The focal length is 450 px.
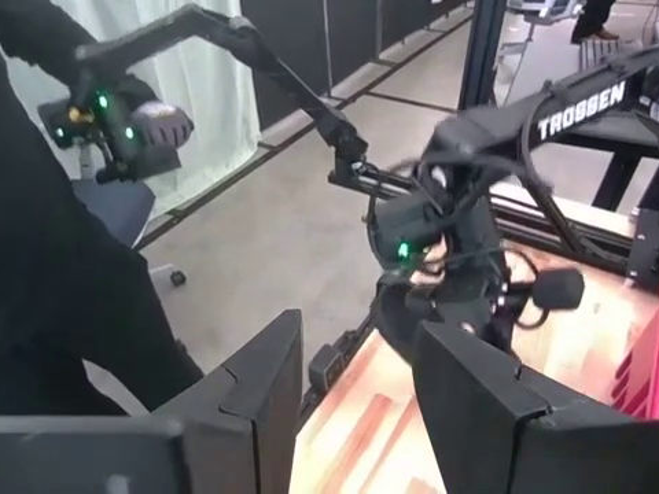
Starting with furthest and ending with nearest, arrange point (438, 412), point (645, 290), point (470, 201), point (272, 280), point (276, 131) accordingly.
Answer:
point (276, 131) → point (272, 280) → point (645, 290) → point (470, 201) → point (438, 412)

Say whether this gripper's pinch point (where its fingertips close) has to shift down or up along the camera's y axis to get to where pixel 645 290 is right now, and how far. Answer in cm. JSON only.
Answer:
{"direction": "down", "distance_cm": 5.0}

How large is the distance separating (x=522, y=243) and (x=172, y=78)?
6.398 feet

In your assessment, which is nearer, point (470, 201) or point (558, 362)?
point (470, 201)

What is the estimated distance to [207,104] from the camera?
2.439 metres

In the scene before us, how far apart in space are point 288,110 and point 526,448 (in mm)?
3256

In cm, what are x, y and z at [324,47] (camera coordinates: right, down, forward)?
(-3.6, -145.3, 324.5)

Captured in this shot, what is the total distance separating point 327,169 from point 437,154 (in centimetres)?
229.8

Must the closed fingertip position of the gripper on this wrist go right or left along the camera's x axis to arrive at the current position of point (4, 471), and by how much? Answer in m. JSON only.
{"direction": "left", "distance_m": 0.034}

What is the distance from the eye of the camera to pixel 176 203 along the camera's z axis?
2424 mm

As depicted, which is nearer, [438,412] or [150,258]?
[438,412]

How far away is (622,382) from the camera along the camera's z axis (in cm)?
55.0

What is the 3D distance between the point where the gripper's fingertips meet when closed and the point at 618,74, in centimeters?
45.5

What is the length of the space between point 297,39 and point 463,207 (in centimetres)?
287.2

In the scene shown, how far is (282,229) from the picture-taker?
2.264m

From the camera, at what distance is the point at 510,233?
2.716 feet

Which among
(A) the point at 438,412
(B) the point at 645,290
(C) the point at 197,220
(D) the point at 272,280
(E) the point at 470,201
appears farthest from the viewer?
(C) the point at 197,220

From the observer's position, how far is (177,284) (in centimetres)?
196.9

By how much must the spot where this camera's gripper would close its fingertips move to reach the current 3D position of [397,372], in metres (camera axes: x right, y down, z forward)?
(0.087, 0.155, 0.514)

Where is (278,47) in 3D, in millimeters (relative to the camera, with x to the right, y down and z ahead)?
(-328, -1269, 2824)

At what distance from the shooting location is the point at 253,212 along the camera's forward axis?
7.829 ft

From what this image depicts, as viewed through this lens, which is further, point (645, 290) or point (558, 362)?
point (645, 290)

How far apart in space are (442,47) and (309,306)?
11.288 ft

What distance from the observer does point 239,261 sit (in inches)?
82.25

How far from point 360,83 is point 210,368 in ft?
9.097

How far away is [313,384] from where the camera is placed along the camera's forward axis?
589 millimetres

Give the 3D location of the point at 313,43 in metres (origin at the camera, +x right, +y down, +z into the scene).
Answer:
(-0.112, -1.425, 3.115)
